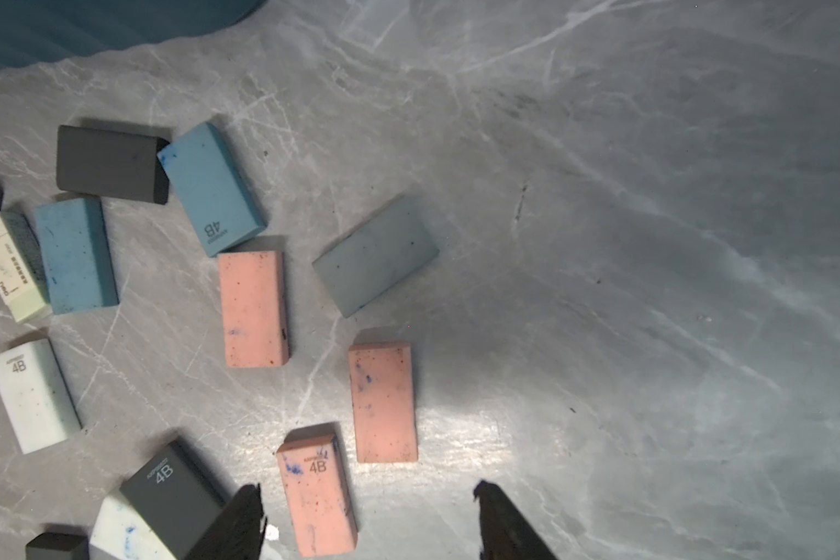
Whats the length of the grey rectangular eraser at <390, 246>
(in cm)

4.3 cm.

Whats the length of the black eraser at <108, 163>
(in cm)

4.7 cm.

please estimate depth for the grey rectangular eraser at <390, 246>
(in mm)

141 mm.

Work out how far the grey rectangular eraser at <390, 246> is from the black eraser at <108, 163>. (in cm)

12.0 cm.

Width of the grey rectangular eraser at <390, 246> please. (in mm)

25 mm.

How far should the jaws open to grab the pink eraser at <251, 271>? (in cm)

2.6 cm.

